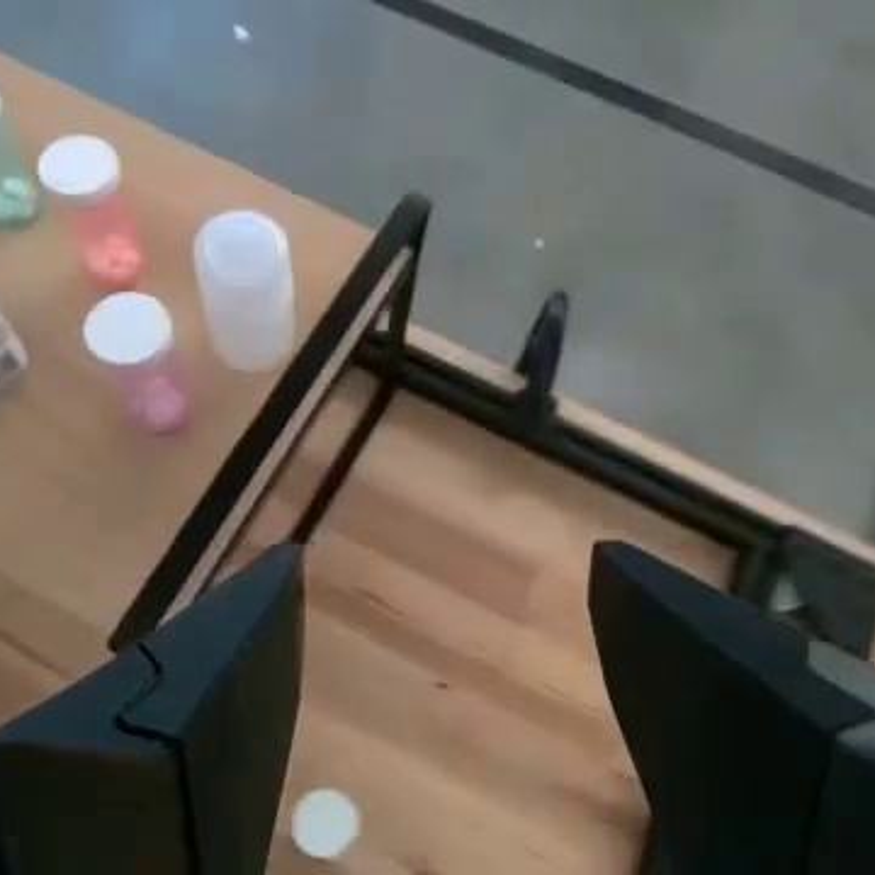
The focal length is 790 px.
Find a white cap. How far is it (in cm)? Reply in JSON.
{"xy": [81, 161], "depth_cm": 26.9}
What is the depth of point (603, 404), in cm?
143.4
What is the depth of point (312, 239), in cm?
33.9
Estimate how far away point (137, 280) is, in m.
0.321
